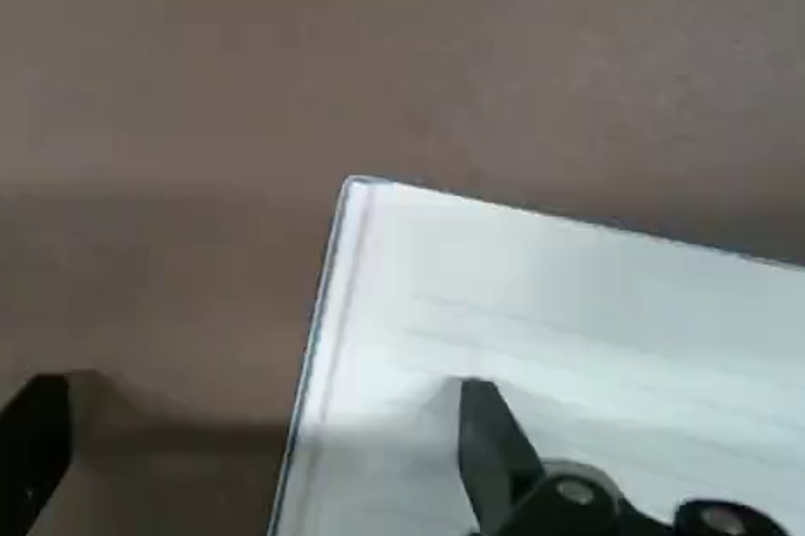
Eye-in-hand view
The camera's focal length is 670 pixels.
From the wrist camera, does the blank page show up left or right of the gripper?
right
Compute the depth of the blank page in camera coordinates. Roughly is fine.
approximately 138 millimetres
